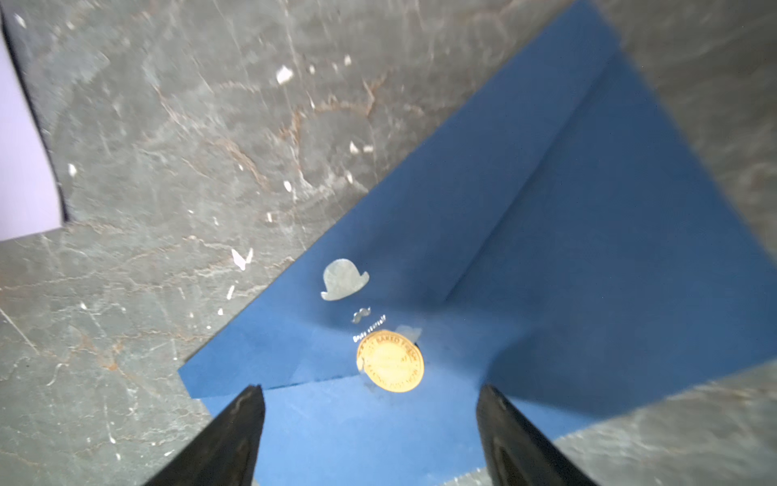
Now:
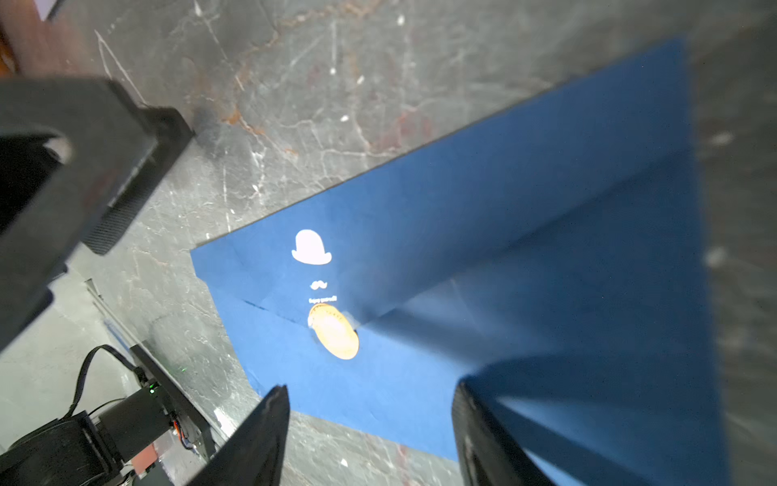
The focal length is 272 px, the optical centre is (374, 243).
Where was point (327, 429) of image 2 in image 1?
out of view
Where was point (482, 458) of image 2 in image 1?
on the gripper
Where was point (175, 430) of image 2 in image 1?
out of view
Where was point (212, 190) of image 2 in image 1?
[91, 405]
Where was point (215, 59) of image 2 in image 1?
[93, 331]
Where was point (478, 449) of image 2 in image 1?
on the gripper
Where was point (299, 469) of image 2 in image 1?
out of view
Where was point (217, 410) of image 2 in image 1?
out of view
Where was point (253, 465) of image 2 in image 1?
on the gripper
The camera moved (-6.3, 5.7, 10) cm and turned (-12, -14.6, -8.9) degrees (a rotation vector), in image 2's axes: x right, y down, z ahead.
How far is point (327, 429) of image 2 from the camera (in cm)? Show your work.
In image 1: out of view, so can't triangulate
Depth ≈ 15.6 cm
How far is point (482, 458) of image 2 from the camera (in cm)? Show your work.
In image 1: it moves with the camera, so can't triangulate
Depth ≈ 6.8 cm
